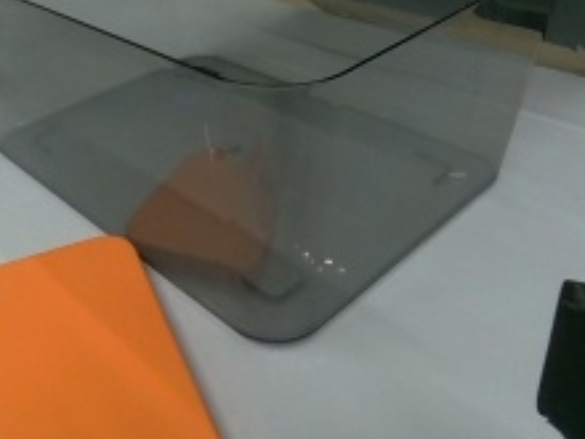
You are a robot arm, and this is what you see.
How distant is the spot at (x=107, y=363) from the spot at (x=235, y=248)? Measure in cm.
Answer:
5.6 cm
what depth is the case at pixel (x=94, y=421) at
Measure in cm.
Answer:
16.1 cm
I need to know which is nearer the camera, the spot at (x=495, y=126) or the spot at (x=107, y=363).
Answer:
the spot at (x=107, y=363)
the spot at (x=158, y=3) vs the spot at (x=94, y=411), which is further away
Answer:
the spot at (x=158, y=3)
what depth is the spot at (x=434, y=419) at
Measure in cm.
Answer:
18.3 cm
